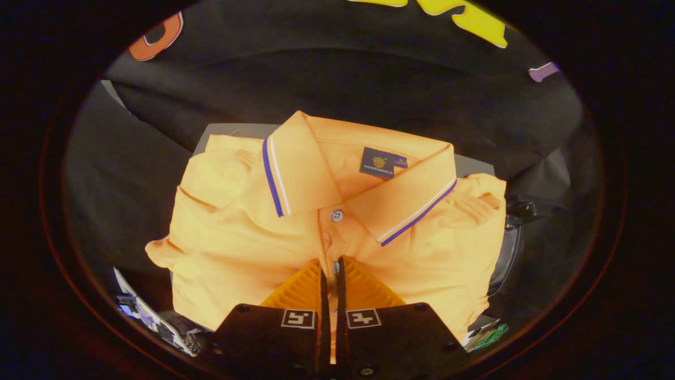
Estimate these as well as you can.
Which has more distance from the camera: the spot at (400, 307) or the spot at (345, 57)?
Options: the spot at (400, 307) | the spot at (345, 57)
the spot at (345, 57)
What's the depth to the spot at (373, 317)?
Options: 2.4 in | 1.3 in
2.4 in
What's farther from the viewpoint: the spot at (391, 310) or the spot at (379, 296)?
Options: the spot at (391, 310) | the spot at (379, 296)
the spot at (379, 296)
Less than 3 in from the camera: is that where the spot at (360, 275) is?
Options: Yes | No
No
